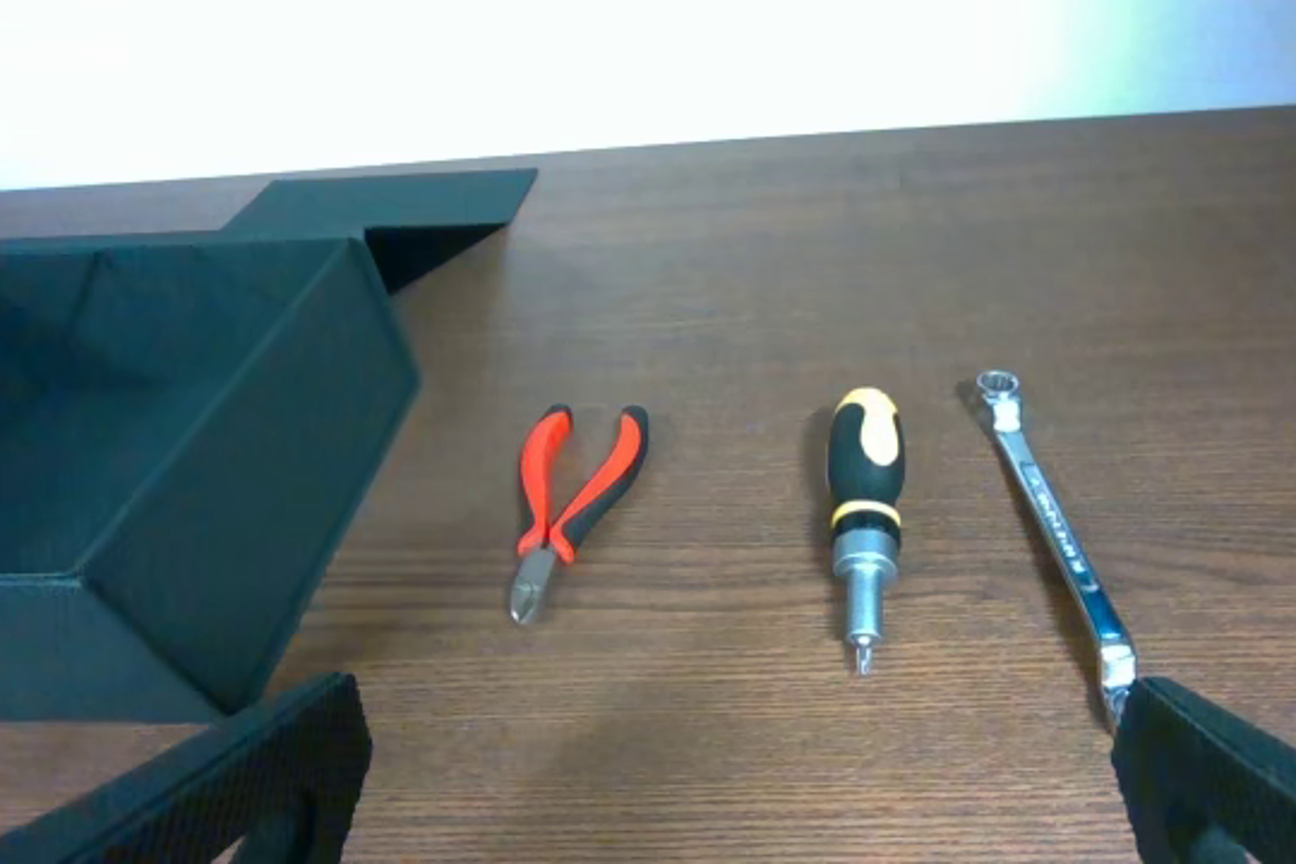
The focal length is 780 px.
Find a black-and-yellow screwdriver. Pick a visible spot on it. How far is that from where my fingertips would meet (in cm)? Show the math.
Where the fingertips would meet: at (737, 715), depth: about 9.5 cm
Black-and-yellow screwdriver: at (867, 452), depth: about 28.9 cm
Forward = object depth - fingertip depth = 28.9 - 9.5 = 19.4 cm
Right of the fingertips: about 4.8 cm
Down from the fingertips: about -2.6 cm
Straight-line distance = sqrt(forward^2 + right^2 + down^2) = sqrt(19.4^2 + 4.8^2 + (-2.6)^2) = 20.2 cm
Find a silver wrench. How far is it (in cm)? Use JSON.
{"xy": [999, 382], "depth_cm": 35.3}
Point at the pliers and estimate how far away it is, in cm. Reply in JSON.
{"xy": [546, 548], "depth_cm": 29.1}
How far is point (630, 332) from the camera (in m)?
0.406
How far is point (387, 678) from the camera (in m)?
0.263
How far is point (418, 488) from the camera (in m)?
0.330
